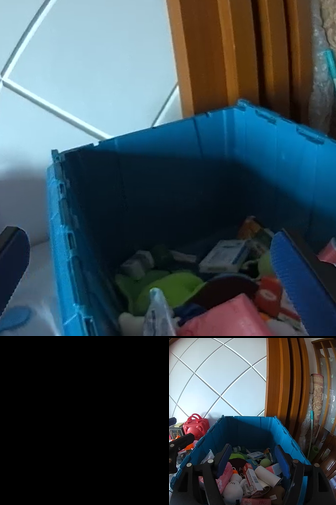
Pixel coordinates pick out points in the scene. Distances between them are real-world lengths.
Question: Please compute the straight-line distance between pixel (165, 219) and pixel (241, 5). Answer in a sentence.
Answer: I'd say 21.5 inches.

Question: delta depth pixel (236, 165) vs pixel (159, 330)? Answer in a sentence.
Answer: Pixel (236, 165) sits 17.0 inches further back.

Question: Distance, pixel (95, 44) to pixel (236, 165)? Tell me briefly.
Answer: Roughly 17.2 inches in a straight line.

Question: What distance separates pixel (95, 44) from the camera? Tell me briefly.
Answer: About 26.9 inches.

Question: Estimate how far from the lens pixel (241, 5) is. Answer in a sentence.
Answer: I'd say 26.8 inches.

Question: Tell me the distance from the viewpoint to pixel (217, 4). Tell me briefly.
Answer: Close to 27.2 inches.

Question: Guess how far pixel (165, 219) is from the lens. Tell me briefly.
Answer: Roughly 25.4 inches from the viewpoint.

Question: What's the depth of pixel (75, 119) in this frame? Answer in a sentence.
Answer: Pixel (75, 119) sits about 28.6 inches away.

